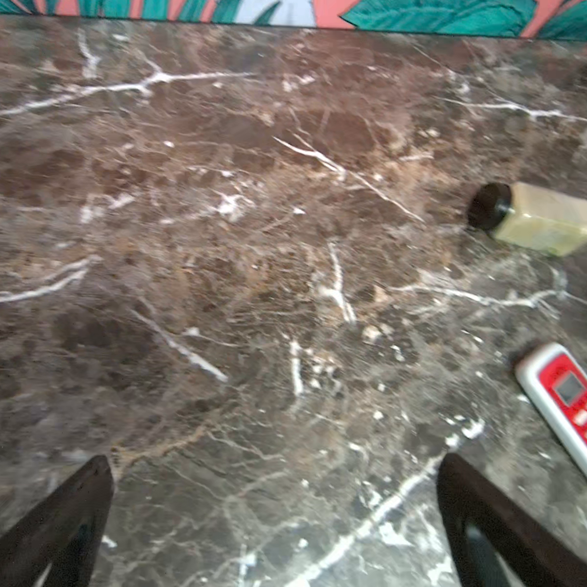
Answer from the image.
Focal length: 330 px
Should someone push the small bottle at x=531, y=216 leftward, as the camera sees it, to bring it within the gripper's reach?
yes

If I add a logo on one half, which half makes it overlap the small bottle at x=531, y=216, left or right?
right

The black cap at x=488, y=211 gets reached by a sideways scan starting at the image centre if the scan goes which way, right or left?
right

